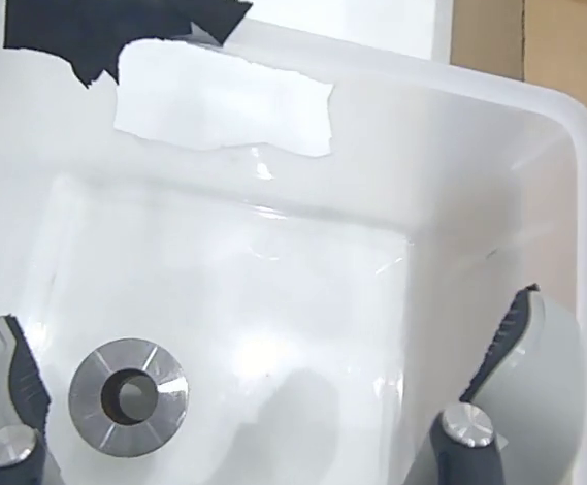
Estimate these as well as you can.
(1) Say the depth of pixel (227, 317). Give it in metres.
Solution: roughly 0.213 metres
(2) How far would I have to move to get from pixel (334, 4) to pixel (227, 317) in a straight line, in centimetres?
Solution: roughly 17.8 centimetres
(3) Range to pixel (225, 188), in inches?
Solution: roughly 8.8 inches
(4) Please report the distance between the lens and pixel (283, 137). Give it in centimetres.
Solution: roughly 18.4 centimetres
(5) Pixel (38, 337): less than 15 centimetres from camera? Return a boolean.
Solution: false
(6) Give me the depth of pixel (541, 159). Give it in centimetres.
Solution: roughly 16.7 centimetres
